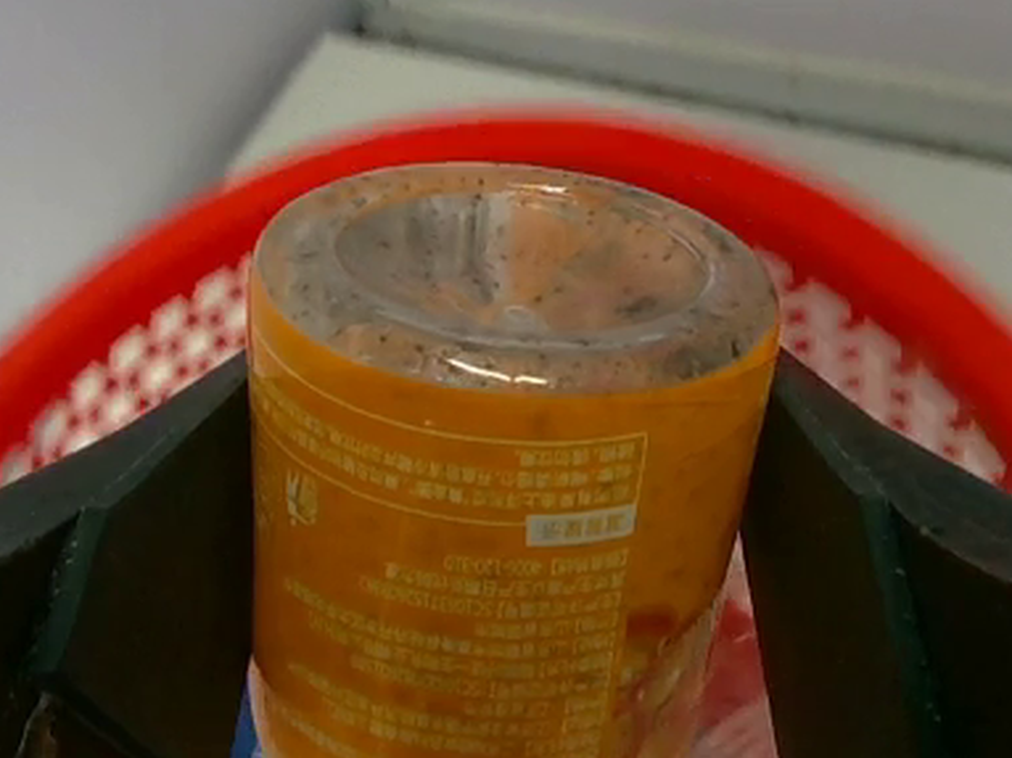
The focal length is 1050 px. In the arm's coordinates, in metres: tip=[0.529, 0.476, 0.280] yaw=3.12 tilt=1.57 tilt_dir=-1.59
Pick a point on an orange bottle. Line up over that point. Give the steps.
Orange bottle: pixel (516, 363)
Where the gripper would land: (510, 361)
Offset right in the image: about 0.019 m
Offset up in the image: about -0.028 m
Image right, in the arm's axes = (cos(yaw), sin(yaw)) = (cos(3.12), sin(3.12)) = (-1.000, 0.022)
Image up, in the arm's axes = (-sin(yaw), cos(yaw)) = (-0.022, -1.000)
Move = offset right * image right + offset up * image up = 0.019 * (-1.000, 0.022) + (-0.028) * (-0.022, -1.000) = (-0.018, 0.028) m
Goal = tip + move = (0.529, 0.476) + (-0.018, 0.028) = (0.511, 0.504) m
Length of the move = sqrt((-0.018)^2 + 0.028^2) = 0.033 m
Already lined up (within 0.02 m)? 0.033 >= 0.02, so no
